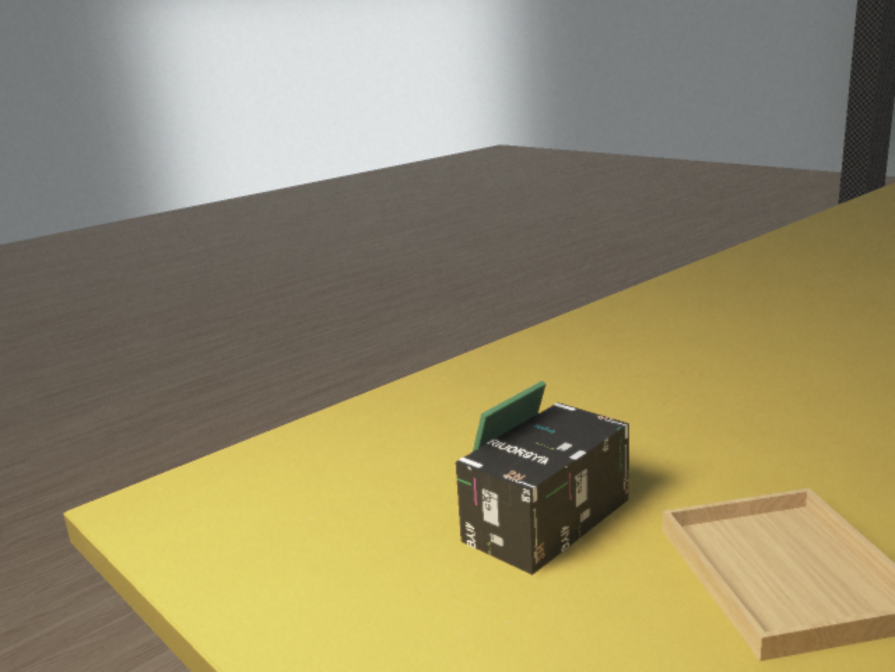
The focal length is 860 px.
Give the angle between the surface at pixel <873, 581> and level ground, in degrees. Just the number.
1
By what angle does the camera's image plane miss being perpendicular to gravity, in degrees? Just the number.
70
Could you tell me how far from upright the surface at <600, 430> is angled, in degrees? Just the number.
90
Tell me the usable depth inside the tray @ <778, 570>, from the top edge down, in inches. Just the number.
0.5
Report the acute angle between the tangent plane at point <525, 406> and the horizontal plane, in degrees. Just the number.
73
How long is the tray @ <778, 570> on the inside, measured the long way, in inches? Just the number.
5.0
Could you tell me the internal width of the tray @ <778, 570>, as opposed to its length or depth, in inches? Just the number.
4.0
